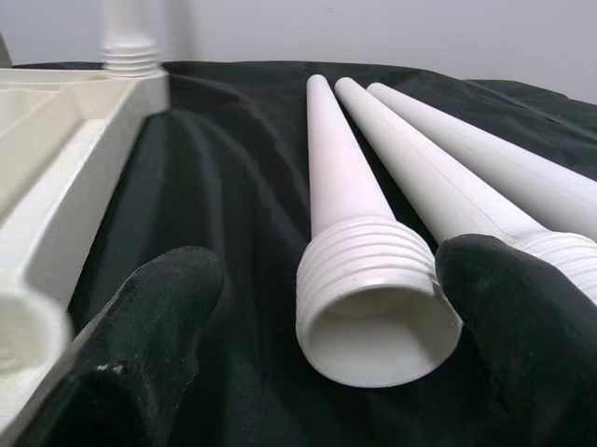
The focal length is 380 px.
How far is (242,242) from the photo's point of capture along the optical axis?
0.188m

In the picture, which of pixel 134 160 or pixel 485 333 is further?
pixel 134 160

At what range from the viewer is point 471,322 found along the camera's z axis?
0.279 ft

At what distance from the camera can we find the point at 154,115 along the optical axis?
1.122 ft

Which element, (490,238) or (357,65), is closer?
(490,238)

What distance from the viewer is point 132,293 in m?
0.069

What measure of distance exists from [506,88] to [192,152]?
1.539 feet

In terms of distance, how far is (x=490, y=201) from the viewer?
16.4 centimetres

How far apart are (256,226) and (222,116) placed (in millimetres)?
171

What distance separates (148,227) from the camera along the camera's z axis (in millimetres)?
194

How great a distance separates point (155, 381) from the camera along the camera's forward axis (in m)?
0.063

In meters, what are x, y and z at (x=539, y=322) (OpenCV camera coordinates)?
(0.041, 0.018, 0.064)

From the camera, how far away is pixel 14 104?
29.1 cm

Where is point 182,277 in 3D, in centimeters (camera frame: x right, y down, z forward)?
(-2.4, 1.3, 7.8)

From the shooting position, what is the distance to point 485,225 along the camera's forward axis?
146 mm

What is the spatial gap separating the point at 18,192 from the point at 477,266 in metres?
0.242

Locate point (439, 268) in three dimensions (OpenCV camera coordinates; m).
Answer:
(0.036, 0.014, 0.097)

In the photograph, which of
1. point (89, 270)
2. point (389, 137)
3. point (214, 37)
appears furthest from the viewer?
point (214, 37)

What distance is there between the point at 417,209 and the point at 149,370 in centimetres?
16.5

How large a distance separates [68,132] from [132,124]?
0.179ft

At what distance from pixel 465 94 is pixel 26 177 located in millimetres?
445

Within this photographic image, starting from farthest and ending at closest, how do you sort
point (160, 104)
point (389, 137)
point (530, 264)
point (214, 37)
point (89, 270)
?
point (214, 37) → point (160, 104) → point (389, 137) → point (89, 270) → point (530, 264)

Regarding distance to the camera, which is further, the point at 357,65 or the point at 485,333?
the point at 357,65
